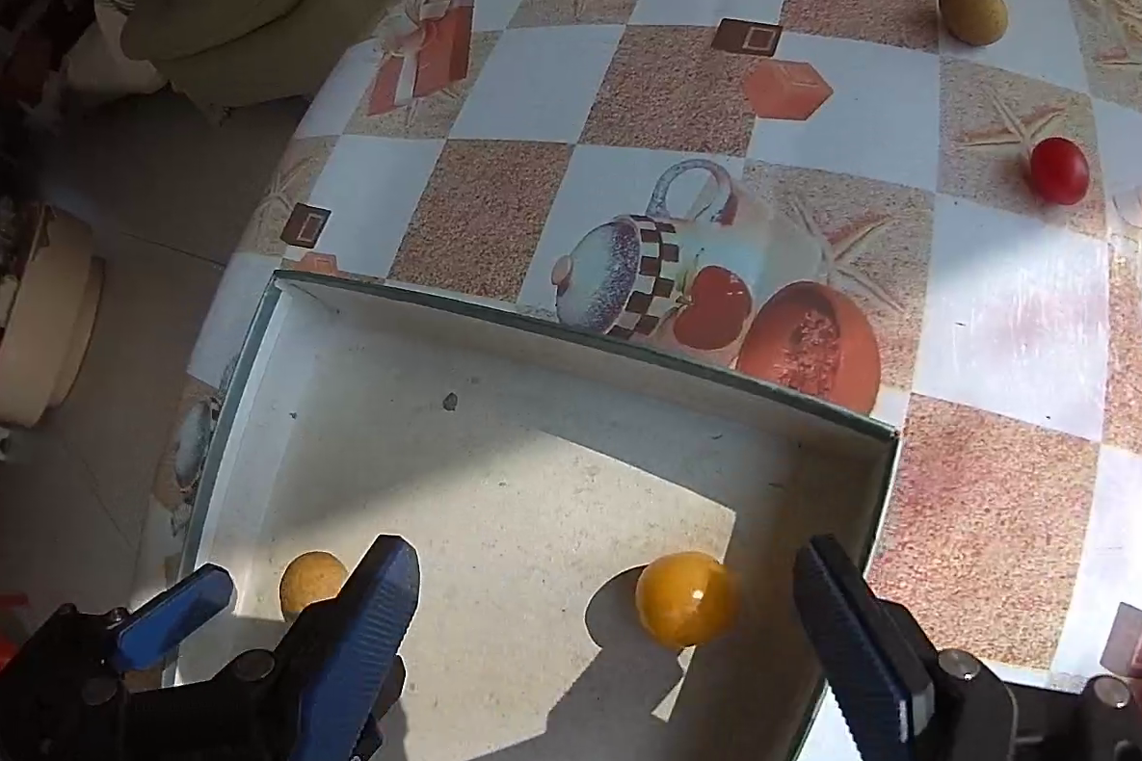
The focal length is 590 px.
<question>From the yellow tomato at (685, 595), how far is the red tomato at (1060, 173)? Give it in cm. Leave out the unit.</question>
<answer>16.6</answer>
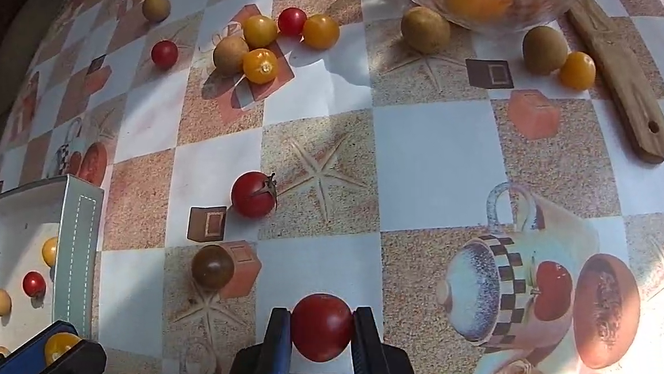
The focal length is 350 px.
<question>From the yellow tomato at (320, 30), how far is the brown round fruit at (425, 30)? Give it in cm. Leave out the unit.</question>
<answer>6.2</answer>
